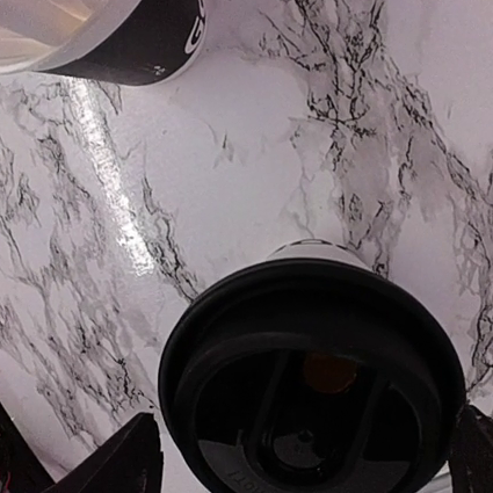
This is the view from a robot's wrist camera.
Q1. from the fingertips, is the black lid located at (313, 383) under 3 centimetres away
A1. Yes.

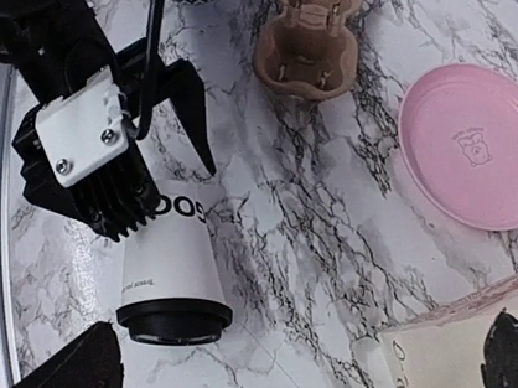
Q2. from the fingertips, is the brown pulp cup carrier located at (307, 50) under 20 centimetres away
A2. No.

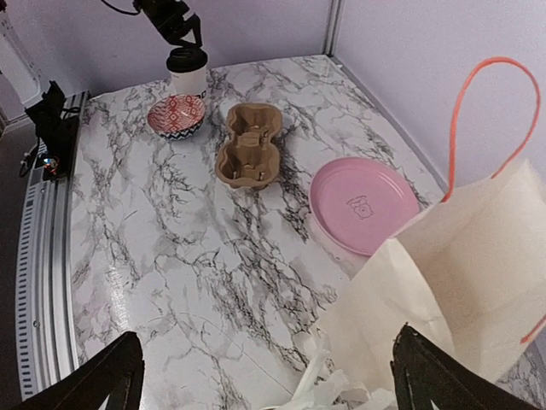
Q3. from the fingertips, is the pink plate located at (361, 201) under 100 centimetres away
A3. Yes.

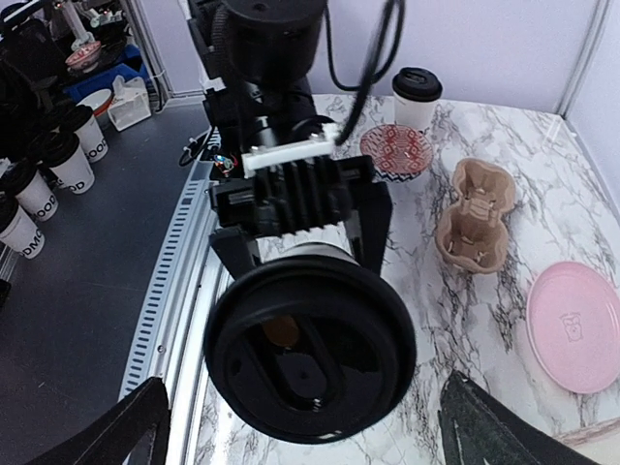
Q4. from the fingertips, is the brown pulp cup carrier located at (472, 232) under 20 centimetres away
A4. No.

